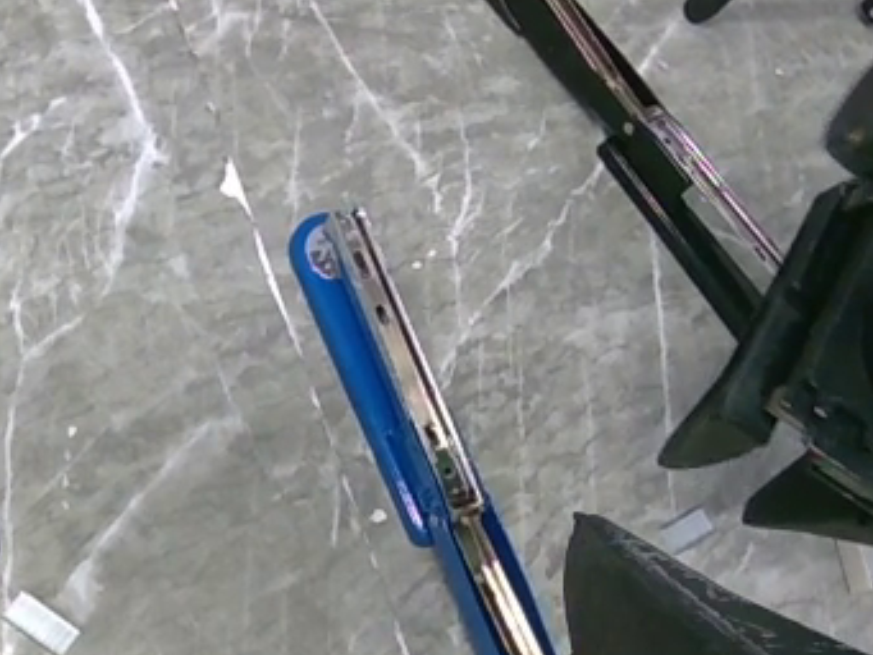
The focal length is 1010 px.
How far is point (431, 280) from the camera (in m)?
0.460
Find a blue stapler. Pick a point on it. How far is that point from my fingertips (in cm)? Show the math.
Where the fingertips would meet: at (276, 532), depth ≈ 14.9 cm
Blue stapler: at (449, 510), depth ≈ 39.4 cm
Forward = object depth - fingertip depth = 39.4 - 14.9 = 24.5 cm
Right of the fingertips ≈ 5.8 cm
Down from the fingertips ≈ 2.0 cm
Distance = √(forward² + right² + down²) = √(24.5² + 5.8² + 2.0²) = 25.3 cm
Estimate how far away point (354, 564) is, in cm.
40.5
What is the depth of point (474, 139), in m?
0.495
